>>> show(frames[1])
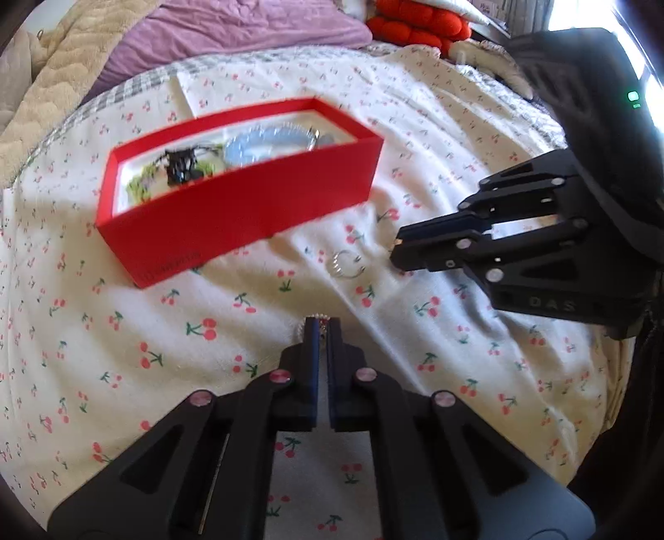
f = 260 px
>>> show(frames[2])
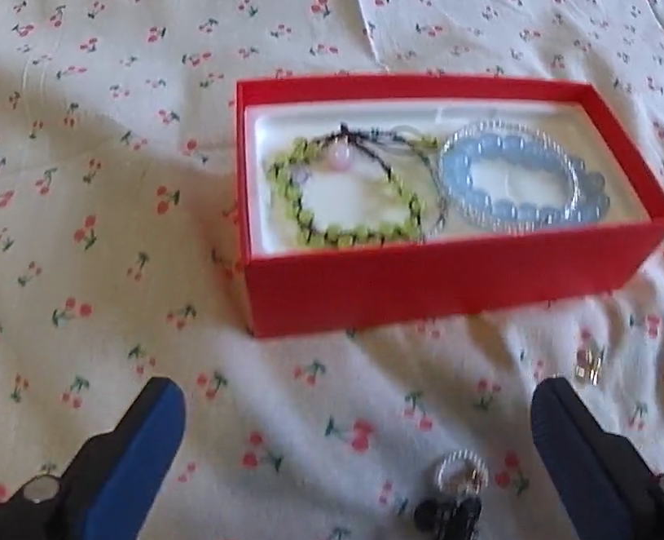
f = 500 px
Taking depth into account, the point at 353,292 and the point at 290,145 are 68 mm apart.
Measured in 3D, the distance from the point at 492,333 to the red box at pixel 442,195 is 61 mm.
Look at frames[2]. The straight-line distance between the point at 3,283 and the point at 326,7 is 255 mm.
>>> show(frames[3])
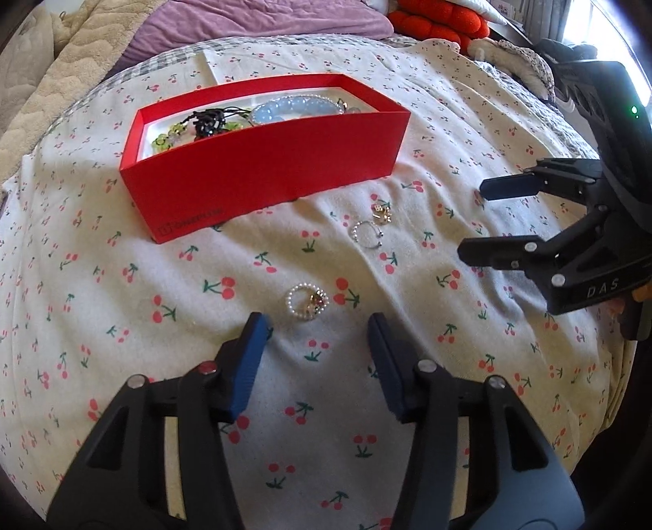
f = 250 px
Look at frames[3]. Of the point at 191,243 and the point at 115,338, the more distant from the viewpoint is the point at 191,243.
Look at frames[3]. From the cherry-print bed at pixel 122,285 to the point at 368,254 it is 142 mm.
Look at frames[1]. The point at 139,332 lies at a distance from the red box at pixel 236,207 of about 89 mm.
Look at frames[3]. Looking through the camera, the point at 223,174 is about 120 mm away.
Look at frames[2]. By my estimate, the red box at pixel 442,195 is 193 mm from the camera.
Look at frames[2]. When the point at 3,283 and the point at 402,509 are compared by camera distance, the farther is the point at 3,283.
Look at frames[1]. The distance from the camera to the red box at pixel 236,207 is 131 mm.
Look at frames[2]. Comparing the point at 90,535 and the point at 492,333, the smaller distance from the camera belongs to the point at 90,535.
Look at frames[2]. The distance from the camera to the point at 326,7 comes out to 300 mm.
